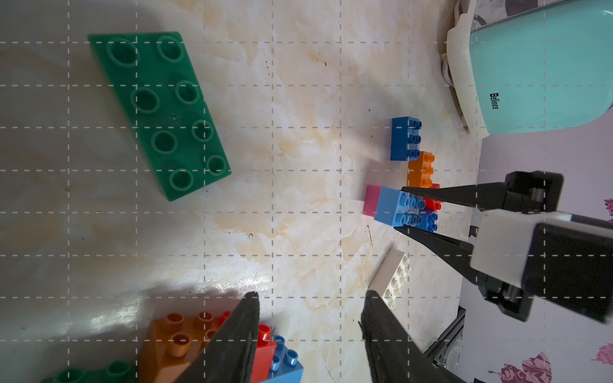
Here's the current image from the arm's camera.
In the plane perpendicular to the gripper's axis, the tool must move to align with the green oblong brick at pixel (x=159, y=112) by 2.4in left and 2.9in up.
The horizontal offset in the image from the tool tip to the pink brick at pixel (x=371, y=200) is 2.6in right.
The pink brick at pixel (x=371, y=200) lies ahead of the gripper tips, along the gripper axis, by 5.1in.
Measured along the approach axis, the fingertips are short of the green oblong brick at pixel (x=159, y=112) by 1.1in.
